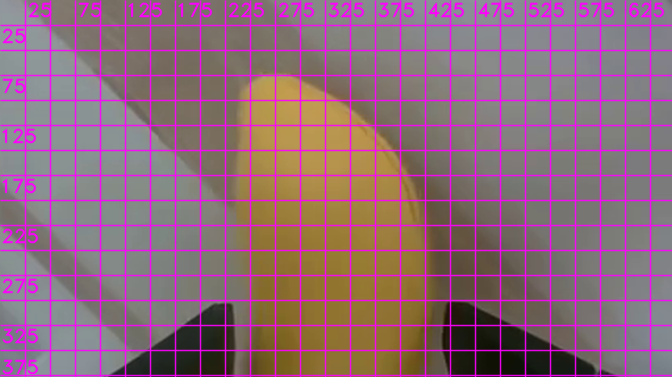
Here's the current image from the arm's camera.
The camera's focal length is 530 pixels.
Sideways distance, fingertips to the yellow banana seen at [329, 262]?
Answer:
left 0.3 cm
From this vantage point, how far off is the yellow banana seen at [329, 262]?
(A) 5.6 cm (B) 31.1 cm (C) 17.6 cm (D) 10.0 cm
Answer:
(D)
